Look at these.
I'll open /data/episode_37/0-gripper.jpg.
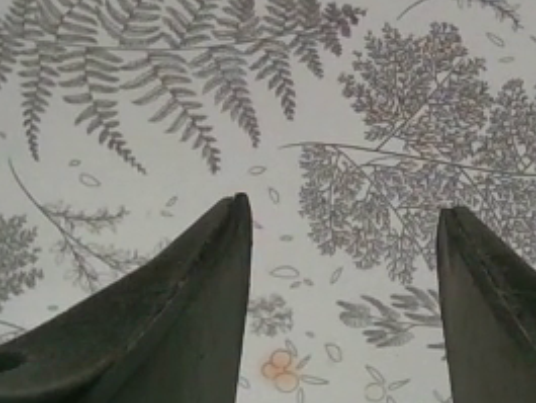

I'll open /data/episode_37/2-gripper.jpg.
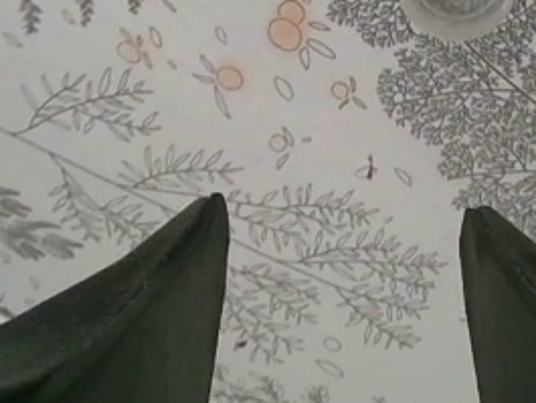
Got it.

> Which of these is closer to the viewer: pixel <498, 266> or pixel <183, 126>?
Pixel <498, 266>.
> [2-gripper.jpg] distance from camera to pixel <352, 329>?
11.5 in.
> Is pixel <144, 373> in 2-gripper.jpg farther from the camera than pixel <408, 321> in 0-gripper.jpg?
No.
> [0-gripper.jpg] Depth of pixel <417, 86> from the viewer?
12.7 in.
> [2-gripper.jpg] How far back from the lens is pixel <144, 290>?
4.0 in.
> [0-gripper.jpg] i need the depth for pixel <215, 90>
12.8 in.
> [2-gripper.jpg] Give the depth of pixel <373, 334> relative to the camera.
11.5 in.
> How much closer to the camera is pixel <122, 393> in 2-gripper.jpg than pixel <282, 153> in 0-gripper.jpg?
9.5 in.
